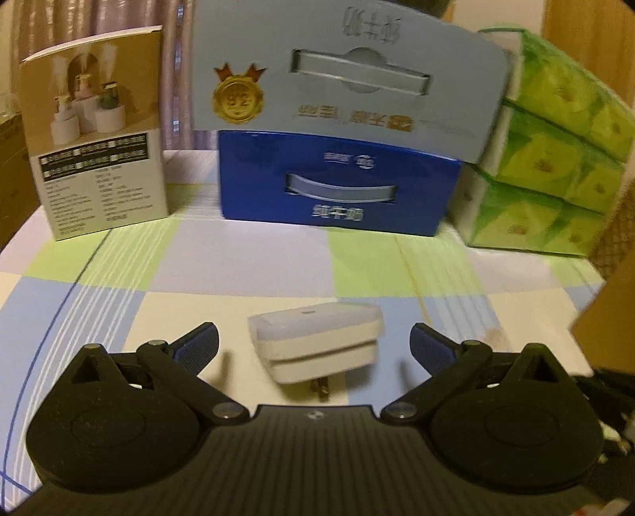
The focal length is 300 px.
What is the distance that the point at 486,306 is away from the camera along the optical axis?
226 millimetres

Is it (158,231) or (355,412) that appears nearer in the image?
(355,412)

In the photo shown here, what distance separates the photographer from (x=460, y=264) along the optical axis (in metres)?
0.268

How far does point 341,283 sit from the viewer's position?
0.226m

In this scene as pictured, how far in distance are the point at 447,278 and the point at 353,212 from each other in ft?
0.348

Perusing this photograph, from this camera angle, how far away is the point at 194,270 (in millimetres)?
215

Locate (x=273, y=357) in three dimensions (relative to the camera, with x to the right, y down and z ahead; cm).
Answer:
(-1.8, 4.4, 12.0)

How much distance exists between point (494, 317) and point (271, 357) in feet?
0.643

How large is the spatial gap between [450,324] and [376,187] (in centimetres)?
13.2

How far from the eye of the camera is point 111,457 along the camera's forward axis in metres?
0.037

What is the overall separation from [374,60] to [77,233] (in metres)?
0.300

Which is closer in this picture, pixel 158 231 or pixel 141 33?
pixel 141 33

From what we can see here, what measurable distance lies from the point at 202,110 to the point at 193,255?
0.385 ft

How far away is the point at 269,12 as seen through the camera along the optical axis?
0.518 feet

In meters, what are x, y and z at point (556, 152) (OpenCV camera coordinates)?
(0.252, -0.107, 0.221)

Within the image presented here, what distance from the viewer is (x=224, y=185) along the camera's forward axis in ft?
0.814

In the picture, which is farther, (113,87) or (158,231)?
(158,231)

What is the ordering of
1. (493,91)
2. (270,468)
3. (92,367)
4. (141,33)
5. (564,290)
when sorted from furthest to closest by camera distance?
(564,290)
(493,91)
(141,33)
(92,367)
(270,468)

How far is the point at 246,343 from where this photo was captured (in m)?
0.174

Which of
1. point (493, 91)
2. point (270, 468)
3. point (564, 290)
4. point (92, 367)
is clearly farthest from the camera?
point (564, 290)

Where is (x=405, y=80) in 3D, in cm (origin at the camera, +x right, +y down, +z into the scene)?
(7.1, -13.7, 19.8)

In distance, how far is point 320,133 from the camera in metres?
0.225

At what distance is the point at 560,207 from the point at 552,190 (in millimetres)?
35
